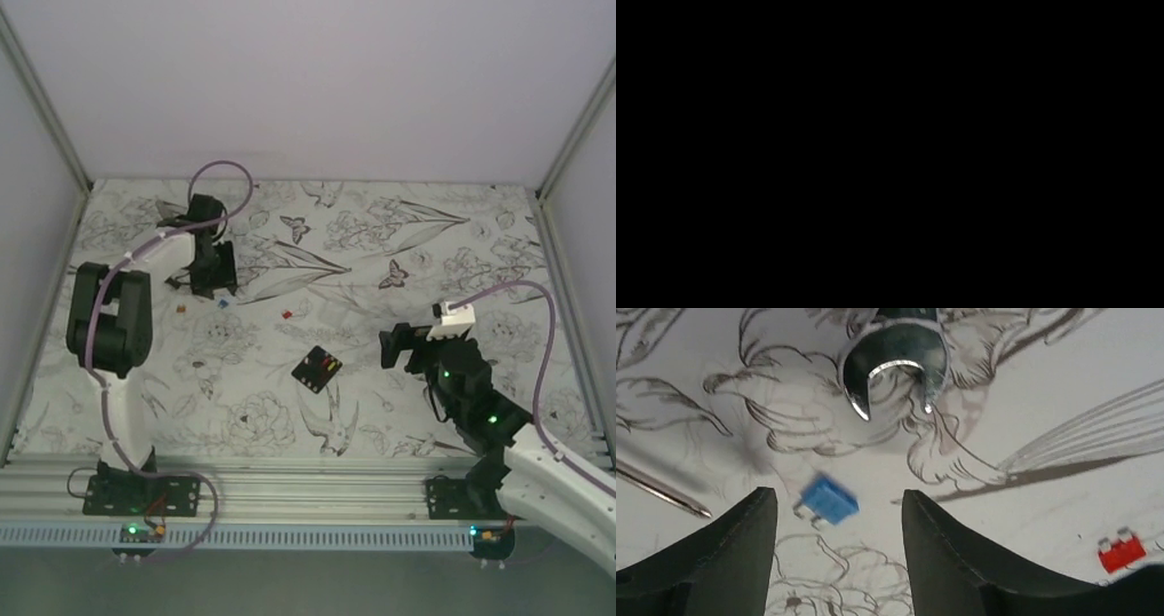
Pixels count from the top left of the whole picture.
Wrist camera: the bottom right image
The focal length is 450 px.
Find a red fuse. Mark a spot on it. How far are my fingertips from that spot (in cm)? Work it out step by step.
Where the fingertips would meet: at (824, 497), depth ≈ 15.0 cm
Red fuse: at (1119, 553), depth ≈ 20.4 cm
Ahead = object depth - fingertip depth = 20.4 - 15.0 = 5.4 cm
Right of the fingertips ≈ 13.4 cm
Down from the fingertips ≈ 3.3 cm
Total distance = √(ahead² + right² + down²) = √(5.4² + 13.4² + 3.3²) = 14.8 cm
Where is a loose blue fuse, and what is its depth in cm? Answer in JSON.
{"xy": [825, 497], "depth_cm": 16.5}
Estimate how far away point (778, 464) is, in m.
0.157
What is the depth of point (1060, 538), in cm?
19.7
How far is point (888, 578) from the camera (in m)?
0.196
